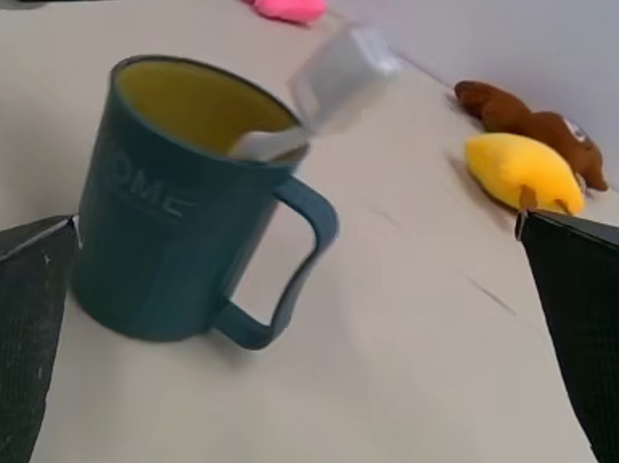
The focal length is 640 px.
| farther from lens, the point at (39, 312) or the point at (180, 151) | The point at (180, 151). |
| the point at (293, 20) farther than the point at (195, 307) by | 48cm. |
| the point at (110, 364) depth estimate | 25cm. |
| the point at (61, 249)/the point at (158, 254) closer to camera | The point at (61, 249). |
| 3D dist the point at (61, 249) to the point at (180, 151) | 12cm. |
